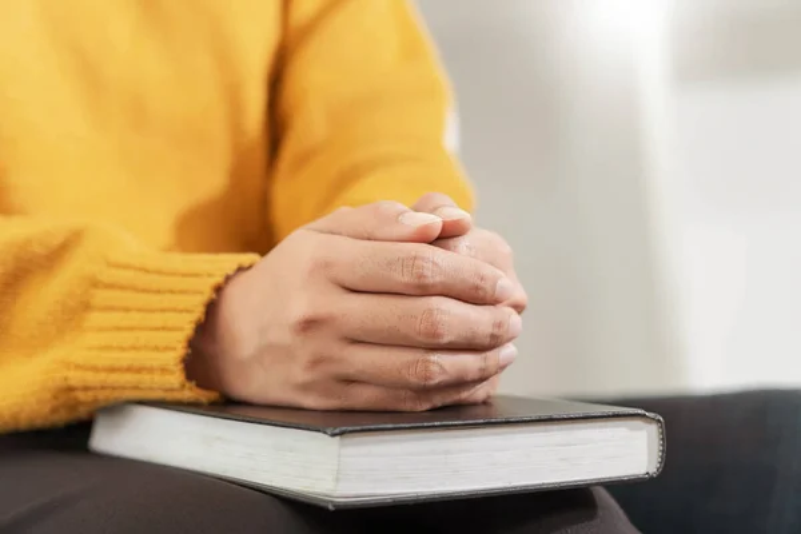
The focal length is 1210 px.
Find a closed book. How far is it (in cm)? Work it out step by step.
Position in the image: (390, 449)
Endpoints: (90, 445), (662, 453)
Size in the image = sqrt((662 - 90)^2 + (453 - 445)^2) = 572 px
True size: about 24.0 cm
Distance = focal length * true size / size in the image = 1210 * 24.0 / 572 = 50.8 cm
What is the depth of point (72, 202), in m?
0.69
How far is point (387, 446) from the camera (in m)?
0.48
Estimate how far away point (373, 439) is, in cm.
48.1
